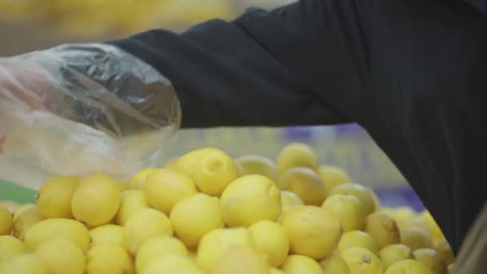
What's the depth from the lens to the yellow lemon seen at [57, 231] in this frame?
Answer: About 108 centimetres
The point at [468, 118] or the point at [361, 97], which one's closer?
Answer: The point at [468, 118]
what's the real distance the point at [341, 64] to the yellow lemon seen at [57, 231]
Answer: About 46 centimetres
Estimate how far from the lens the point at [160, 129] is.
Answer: About 138 centimetres
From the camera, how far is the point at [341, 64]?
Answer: About 128 centimetres
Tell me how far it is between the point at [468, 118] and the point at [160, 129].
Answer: About 50 centimetres
